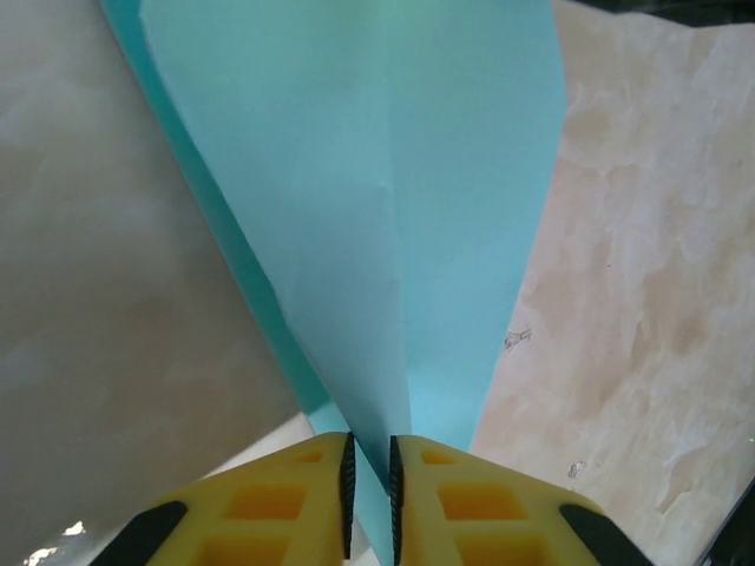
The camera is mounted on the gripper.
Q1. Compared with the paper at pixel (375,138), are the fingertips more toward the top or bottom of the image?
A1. Bottom.

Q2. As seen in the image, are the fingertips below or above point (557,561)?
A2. Above.

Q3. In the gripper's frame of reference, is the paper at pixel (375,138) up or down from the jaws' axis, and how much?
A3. 0.057 m up.

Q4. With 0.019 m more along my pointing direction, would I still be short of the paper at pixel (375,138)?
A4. Yes.

